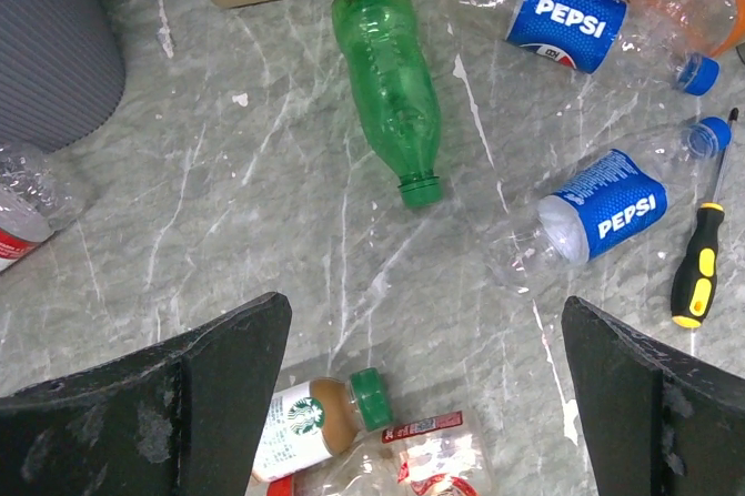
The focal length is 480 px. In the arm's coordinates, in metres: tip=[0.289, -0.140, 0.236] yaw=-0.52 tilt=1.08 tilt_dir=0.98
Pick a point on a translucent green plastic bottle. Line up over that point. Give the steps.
Translucent green plastic bottle: pixel (374, 16)
Where the gripper would land: (400, 325)
Gap right in the image ≈ -0.026 m
Gap up in the image ≈ 0.210 m
Image right, in the arm's axes = (cos(yaw), sin(yaw)) = (cos(-0.52), sin(-0.52)) = (0.868, -0.497)
Image up, in the arm's axes = (-sin(yaw), cos(yaw)) = (0.497, 0.868)
Move = gap right × image right + gap up × image up = -0.026 × (0.868, -0.497) + 0.210 × (0.497, 0.868) = (0.082, 0.195) m
Target = tip + move = (0.289, -0.140) + (0.082, 0.195) = (0.371, 0.055) m
Length of the move = √(0.082² + 0.195²) = 0.212 m
Lined up already (within 0.02 m)? 0.212 ≥ 0.02, so no
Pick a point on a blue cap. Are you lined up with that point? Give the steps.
Blue cap: pixel (698, 77)
Where the gripper would land: (400, 325)
Gap right in the image ≈ 0.234 m
Gap up in the image ≈ 0.200 m
Image right, in the arm's axes = (cos(yaw), sin(yaw)) = (cos(-0.52), sin(-0.52)) = (0.868, -0.497)
Image up, in the arm's axes = (-sin(yaw), cos(yaw)) = (0.497, 0.868)
Move = gap right × image right + gap up × image up = 0.234 × (0.868, -0.497) + 0.200 × (0.497, 0.868) = (0.303, 0.057) m
Target = tip + move = (0.289, -0.140) + (0.303, 0.057) = (0.592, -0.083) m
Length of the move = √(0.303² + 0.057²) = 0.308 m
Lined up (within 0.02 m)? 0.308 ≥ 0.02, so no
